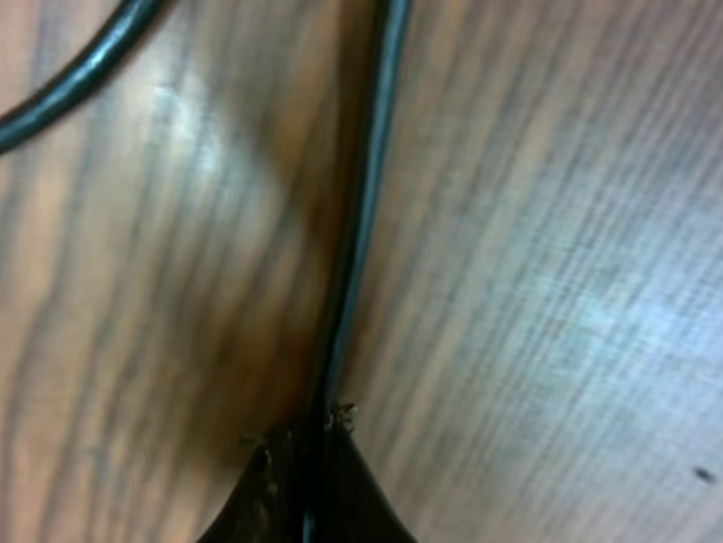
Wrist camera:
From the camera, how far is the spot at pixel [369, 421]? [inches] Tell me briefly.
Depth: 4 inches.
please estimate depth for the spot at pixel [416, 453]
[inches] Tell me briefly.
That's 4 inches.
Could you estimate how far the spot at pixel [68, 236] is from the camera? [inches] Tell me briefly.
Around 3 inches.
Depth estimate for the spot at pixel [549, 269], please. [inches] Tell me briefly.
3 inches, roughly.
